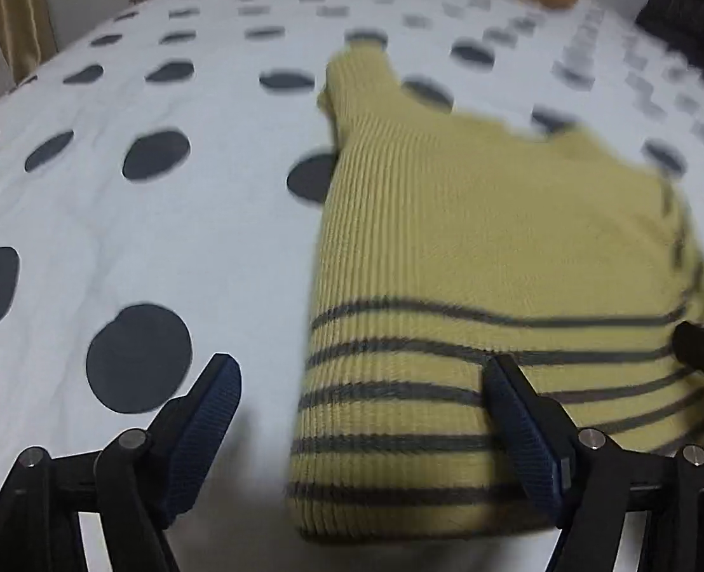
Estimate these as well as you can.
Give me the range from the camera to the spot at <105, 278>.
19.2 cm
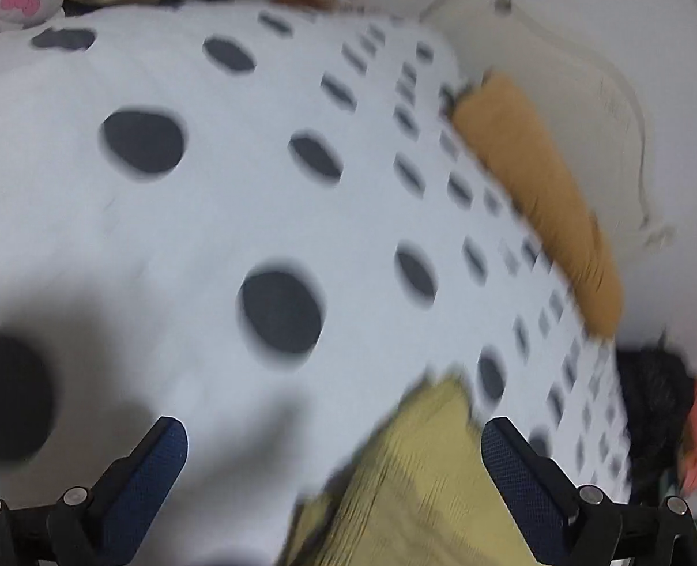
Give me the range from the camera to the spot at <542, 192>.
76.1 cm
